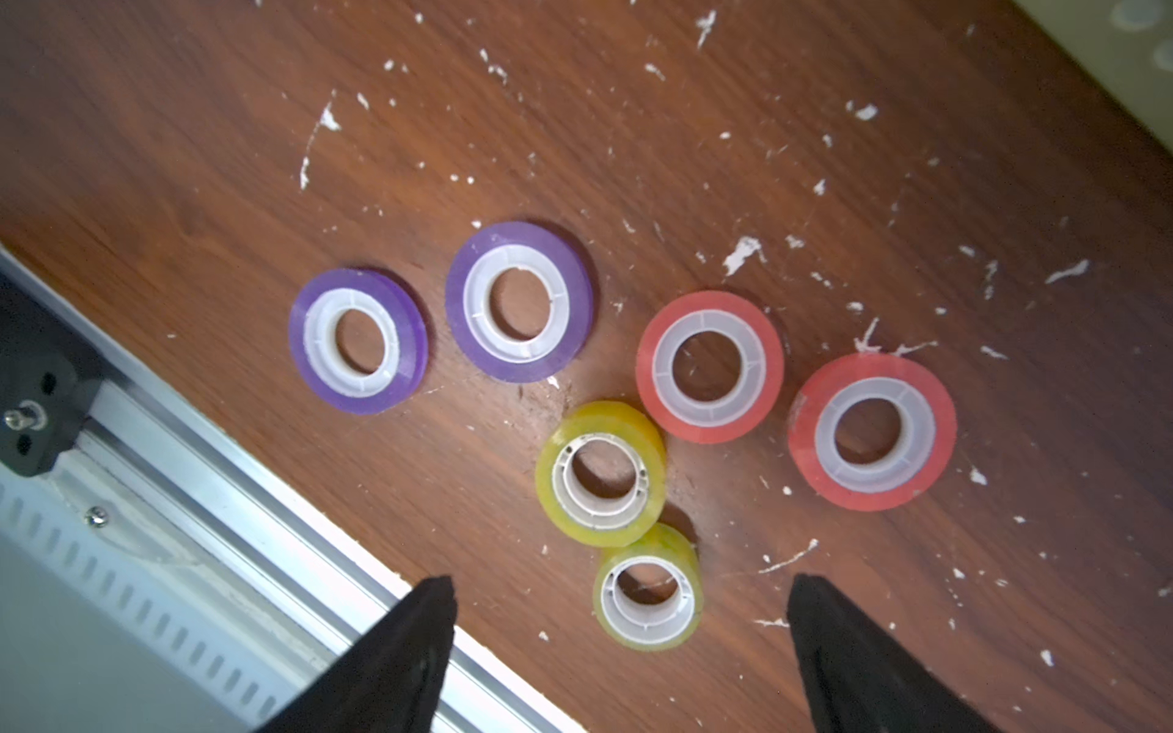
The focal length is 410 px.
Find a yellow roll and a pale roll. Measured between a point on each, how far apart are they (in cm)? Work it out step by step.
Yellow roll: pixel (548, 482), depth ≈ 15.5 cm
Pale roll: pixel (647, 627), depth ≈ 16.5 cm
Gap in the image plane ≈ 6.8 cm
Depth gap = 16.5 − 15.5 = 1.0 cm
Straight-line distance = √(gap in the image plane² + depth gap²) = √(6.8² + 1.0²) = 6.9 cm
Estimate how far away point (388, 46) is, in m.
0.151
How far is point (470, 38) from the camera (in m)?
0.148
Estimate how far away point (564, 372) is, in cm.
16.6
